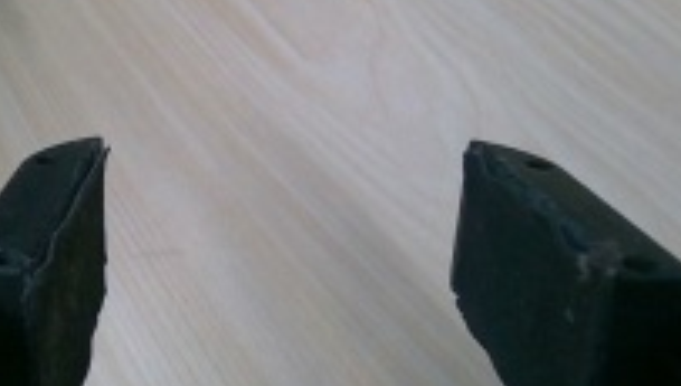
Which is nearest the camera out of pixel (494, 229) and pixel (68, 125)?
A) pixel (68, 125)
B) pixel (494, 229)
B) pixel (494, 229)

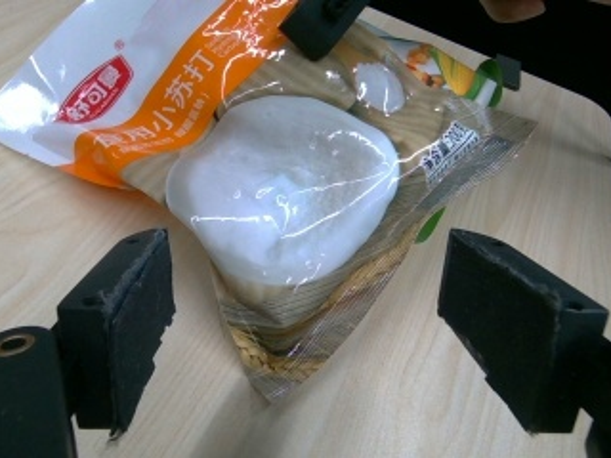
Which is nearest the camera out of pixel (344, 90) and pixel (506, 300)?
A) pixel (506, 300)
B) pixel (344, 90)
A) pixel (506, 300)

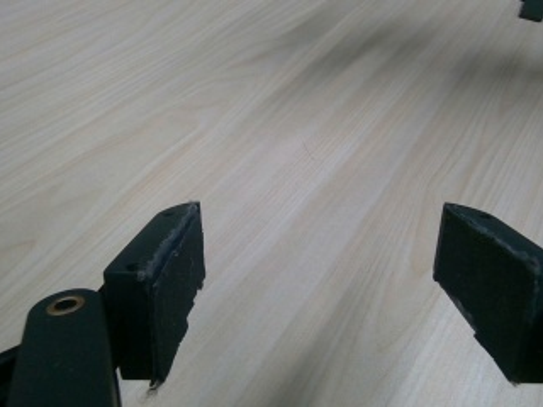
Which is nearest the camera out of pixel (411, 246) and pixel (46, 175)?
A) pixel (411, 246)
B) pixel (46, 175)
A) pixel (411, 246)

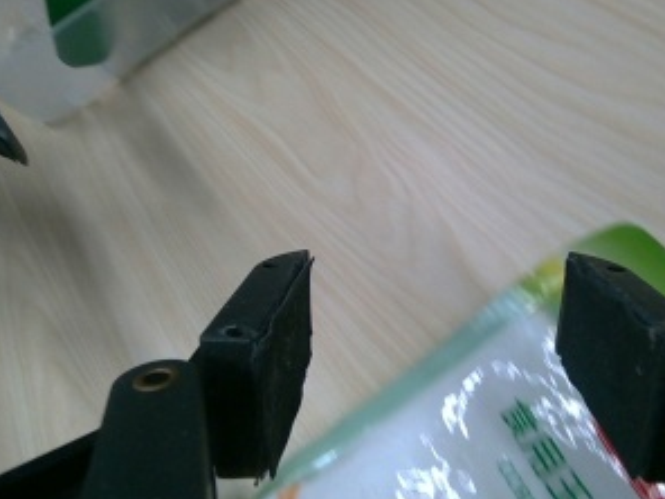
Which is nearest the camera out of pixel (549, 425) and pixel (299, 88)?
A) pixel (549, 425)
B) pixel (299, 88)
A) pixel (549, 425)

